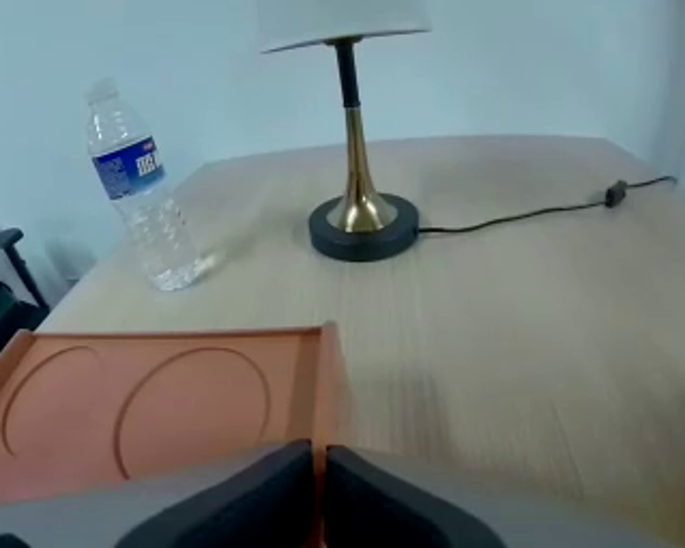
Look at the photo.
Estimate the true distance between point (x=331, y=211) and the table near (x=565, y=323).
roughly 272mm
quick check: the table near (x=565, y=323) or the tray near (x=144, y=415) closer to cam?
the tray
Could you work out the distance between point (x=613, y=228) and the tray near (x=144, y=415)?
roughly 505mm
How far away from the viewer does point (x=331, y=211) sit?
roughly 384mm
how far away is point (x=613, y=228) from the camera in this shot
roughly 346mm
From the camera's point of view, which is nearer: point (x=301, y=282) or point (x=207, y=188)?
point (x=301, y=282)
